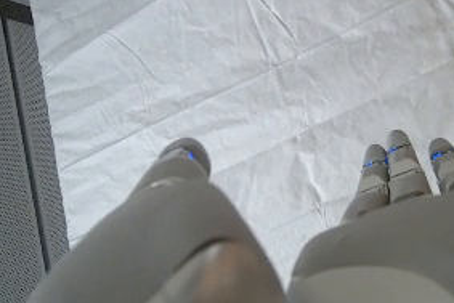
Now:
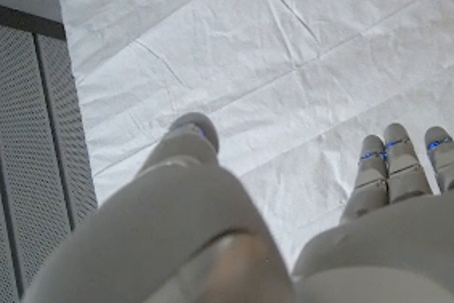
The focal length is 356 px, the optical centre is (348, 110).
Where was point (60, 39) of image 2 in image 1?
[29, 25]
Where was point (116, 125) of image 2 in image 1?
[84, 119]
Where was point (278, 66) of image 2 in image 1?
[254, 64]
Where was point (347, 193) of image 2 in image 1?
[321, 195]
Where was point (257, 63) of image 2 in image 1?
[233, 61]
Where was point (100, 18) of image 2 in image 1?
[70, 6]
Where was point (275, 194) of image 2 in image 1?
[247, 195]
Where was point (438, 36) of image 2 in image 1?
[416, 41]
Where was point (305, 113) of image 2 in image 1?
[281, 113]
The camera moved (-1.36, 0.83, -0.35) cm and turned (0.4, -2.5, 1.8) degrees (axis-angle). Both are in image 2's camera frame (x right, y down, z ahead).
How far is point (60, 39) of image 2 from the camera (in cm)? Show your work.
In image 1: (29, 25)
Lens distortion: small, but non-square pixels can throw off triangulation
Depth by eye ≈ 158.6 cm
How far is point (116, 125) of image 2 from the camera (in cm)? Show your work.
In image 1: (84, 119)
Lens distortion: small
Without the rotation = (84, 119) rotated by (-0.4, 2.5, -1.8) degrees = (108, 129)
Parallax in x = 108 - 116 = -8 px, too small to triangulate
Depth by eye ≈ 71.8 cm
